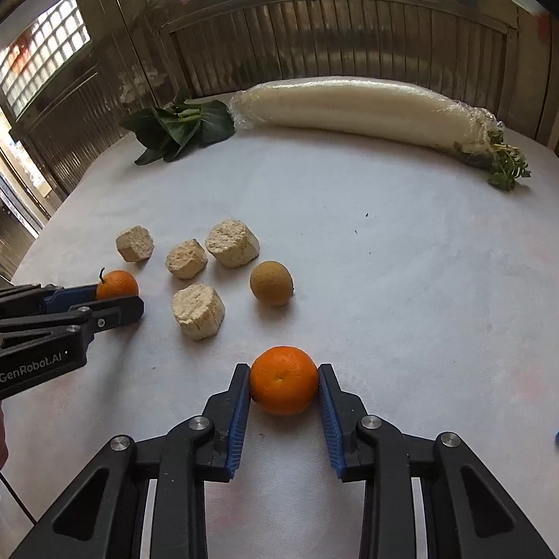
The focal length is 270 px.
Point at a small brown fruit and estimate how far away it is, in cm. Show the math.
Position in the image: (270, 280)
Endpoints: (250, 276), (293, 290)
Size in pixels = √((293 − 250)² + (290 − 276)²) = 45 px
Real size ≈ 2.5 cm
Distance from the camera = focal length × real size ÷ size in pixels = 270 × 2.5 ÷ 45 = 15.0 cm
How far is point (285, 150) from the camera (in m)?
0.240
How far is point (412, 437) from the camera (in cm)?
7.3
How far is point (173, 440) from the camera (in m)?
0.068
